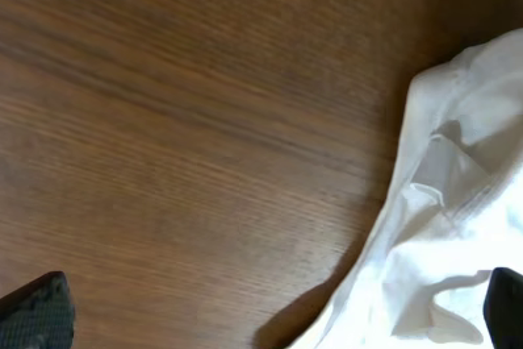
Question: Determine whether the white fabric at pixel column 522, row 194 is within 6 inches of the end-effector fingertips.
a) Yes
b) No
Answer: a)

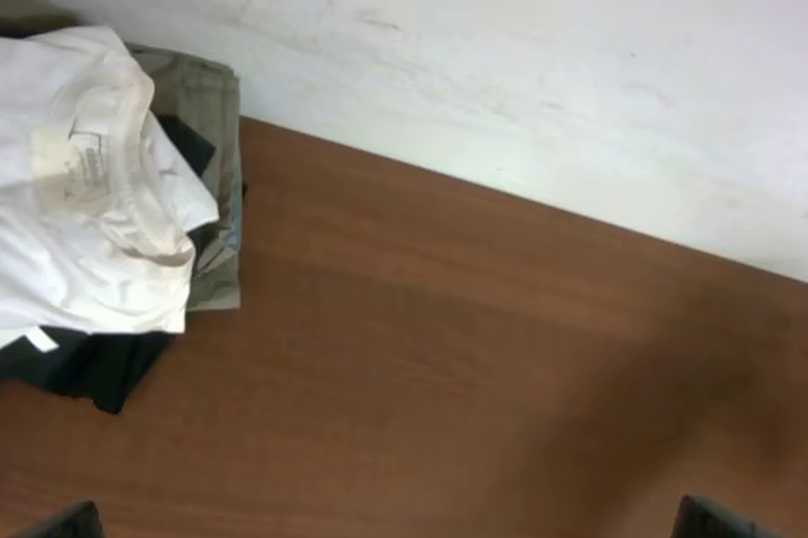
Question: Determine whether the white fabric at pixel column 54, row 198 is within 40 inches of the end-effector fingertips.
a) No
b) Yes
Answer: b)

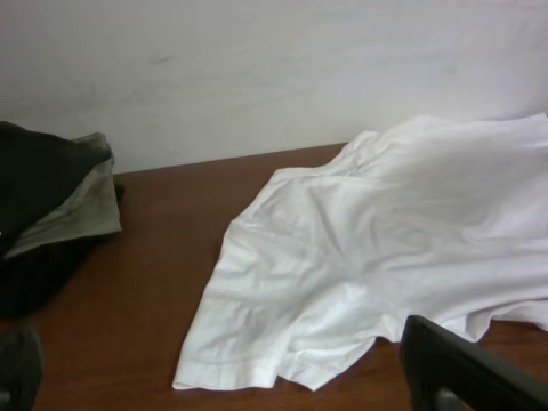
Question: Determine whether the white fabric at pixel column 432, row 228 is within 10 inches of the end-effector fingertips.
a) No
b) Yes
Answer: a)

